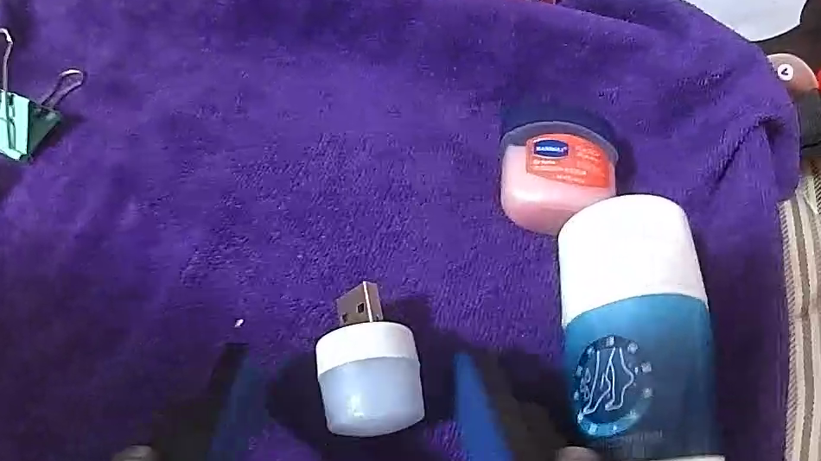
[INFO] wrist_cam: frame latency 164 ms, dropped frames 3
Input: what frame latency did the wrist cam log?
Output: The wrist cam logged a frame latency of 164 ms.
Input: Looking at the white USB light at (x=370, y=379), how wide is it? Round it. Use a full sentence.
Output: In reality, the white USB light at (x=370, y=379) is 2 centimetres wide.
Input: Taking depth into account, what's the distance between the white USB light at (x=370, y=379) and the blue-white bottle at (x=636, y=327)? Round it. Use a full sentence.
Output: Taking depth into account, the white USB light at (x=370, y=379) and the blue-white bottle at (x=636, y=327) are 6 centimetres apart.
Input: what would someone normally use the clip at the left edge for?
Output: It's a binder clip, normally used to hold sheets of paper together.
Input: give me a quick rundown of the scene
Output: A few small items are lying on a fuzzy cloth: a binder clip at the left edge, a small USB light near the bottom, and a little jar next to a capped bottle on the right. Blurry dark and blue gripper fingers reach in from the bottom on either side of the light. A bit of striped fabric shows at the right edge.
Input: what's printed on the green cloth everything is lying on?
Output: The cloth is purple, with no visible print.
